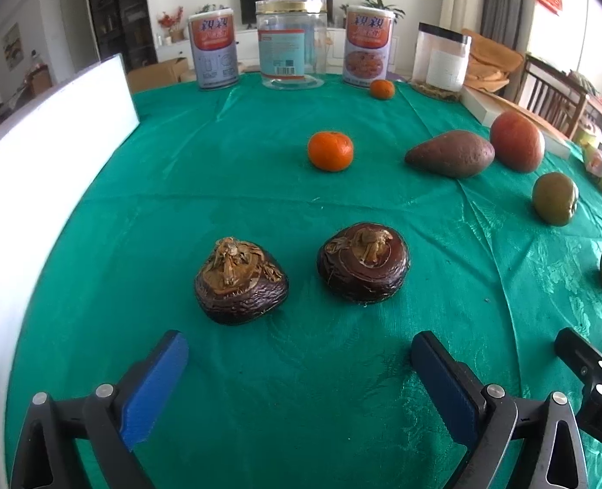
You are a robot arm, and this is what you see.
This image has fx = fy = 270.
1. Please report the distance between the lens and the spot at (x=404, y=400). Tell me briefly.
Looks like 3.7 inches.
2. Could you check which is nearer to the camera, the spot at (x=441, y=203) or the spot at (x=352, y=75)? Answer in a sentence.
I'd say the spot at (x=441, y=203).
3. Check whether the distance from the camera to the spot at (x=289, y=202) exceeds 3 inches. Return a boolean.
true
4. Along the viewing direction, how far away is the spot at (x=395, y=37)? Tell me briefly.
Approximately 71.4 inches.
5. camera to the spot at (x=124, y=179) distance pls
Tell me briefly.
About 7.5 inches.
